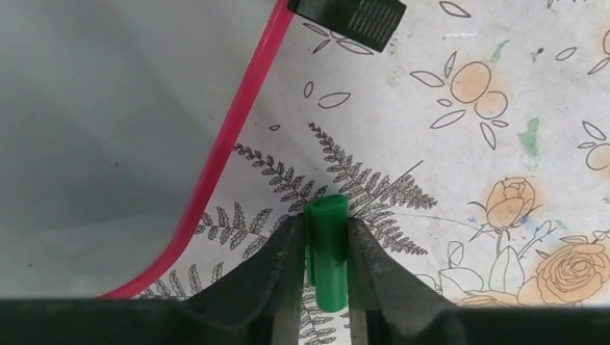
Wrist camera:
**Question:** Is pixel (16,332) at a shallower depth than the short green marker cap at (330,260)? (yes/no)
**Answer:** yes

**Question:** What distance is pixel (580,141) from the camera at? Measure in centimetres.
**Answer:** Somewhere near 14 centimetres.

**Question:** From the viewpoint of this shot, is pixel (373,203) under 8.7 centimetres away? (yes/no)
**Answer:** no

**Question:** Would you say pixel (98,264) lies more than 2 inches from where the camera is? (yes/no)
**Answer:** yes

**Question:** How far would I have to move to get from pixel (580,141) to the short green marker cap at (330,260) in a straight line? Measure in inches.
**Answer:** Just about 3 inches.

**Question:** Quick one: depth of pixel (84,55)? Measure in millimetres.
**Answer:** Pixel (84,55) sits about 82 millimetres away.

